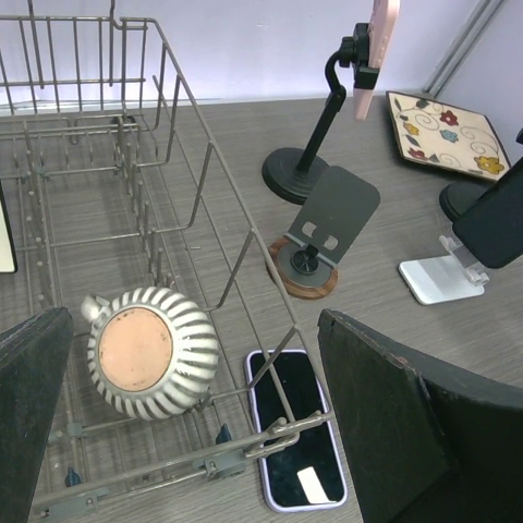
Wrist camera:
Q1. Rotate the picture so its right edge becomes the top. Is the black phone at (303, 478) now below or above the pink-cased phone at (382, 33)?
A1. below

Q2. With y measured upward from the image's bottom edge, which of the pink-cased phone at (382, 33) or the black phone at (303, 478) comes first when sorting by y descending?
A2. the pink-cased phone

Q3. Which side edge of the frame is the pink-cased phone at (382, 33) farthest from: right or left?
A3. left

